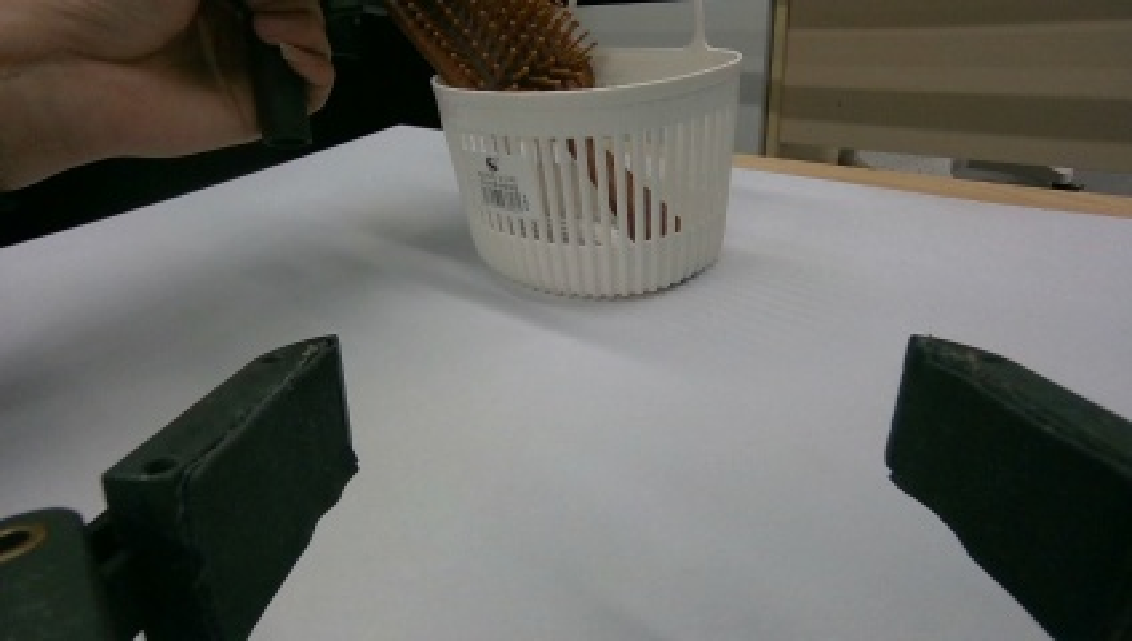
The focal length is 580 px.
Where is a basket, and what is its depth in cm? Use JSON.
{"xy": [591, 166], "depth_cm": 25.2}
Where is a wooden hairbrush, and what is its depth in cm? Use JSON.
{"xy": [500, 46], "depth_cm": 30.3}
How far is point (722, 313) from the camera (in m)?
0.27
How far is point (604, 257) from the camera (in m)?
0.27
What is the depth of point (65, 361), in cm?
29.2
